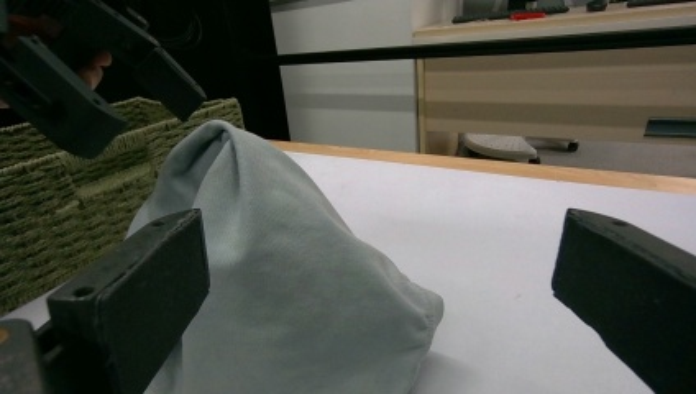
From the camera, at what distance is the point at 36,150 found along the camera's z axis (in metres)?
0.513

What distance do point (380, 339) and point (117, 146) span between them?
1.131 ft

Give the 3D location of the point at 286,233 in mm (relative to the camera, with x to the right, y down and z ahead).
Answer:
(-29, 17, 174)

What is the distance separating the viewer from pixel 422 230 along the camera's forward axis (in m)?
0.366

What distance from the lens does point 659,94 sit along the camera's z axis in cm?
116.3

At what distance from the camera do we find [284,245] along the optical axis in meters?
0.174

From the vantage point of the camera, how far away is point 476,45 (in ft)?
3.605

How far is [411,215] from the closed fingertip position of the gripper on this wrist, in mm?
288

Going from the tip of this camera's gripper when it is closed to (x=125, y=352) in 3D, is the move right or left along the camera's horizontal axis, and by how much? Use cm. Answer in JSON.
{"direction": "left", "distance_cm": 4.8}

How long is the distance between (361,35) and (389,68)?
0.191 metres

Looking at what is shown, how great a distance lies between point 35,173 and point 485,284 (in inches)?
16.02

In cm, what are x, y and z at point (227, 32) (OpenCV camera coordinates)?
(-49.3, -68.8, 146.6)

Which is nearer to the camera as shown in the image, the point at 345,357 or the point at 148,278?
the point at 148,278

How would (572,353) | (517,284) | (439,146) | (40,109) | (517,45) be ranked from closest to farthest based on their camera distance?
(40,109)
(572,353)
(517,284)
(517,45)
(439,146)

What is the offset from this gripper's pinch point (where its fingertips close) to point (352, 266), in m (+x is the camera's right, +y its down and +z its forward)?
(-0.006, 0.028, 0.075)

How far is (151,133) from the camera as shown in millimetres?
407

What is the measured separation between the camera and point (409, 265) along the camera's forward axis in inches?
12.50

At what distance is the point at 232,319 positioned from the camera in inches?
6.98

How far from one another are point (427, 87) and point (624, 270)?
1.640 m

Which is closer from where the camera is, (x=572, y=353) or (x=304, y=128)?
(x=572, y=353)

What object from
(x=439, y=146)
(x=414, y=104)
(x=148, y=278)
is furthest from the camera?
(x=439, y=146)

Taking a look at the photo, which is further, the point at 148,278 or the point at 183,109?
the point at 183,109

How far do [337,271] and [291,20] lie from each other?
1.789 m

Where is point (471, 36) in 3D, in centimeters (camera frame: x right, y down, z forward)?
(49.6, -63.7, 140.1)

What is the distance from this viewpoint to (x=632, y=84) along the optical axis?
119.2cm

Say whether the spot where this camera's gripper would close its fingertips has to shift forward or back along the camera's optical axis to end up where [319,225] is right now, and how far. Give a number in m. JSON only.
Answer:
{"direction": "forward", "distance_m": 0.069}

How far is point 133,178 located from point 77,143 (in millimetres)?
294
